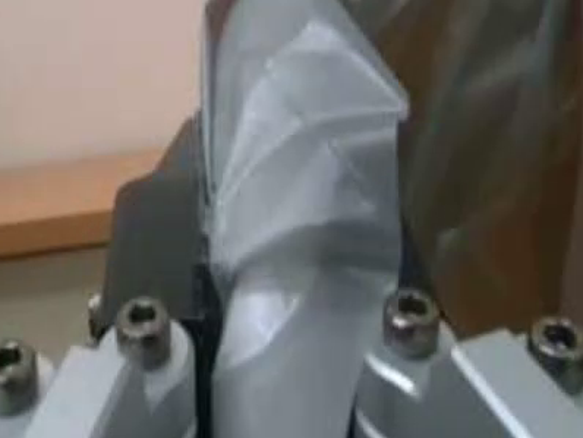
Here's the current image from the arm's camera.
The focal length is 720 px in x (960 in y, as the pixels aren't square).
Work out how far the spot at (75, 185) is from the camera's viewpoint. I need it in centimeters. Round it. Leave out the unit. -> 45
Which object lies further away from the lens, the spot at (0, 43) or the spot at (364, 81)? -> spot at (0, 43)
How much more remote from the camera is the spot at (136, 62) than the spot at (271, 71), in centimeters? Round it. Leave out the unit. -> 53
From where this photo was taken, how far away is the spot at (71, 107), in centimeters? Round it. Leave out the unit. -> 66
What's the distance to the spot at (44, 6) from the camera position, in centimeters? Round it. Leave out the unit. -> 65
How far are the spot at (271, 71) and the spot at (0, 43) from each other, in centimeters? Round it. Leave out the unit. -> 60
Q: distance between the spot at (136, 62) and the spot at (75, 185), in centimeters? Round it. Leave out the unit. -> 22
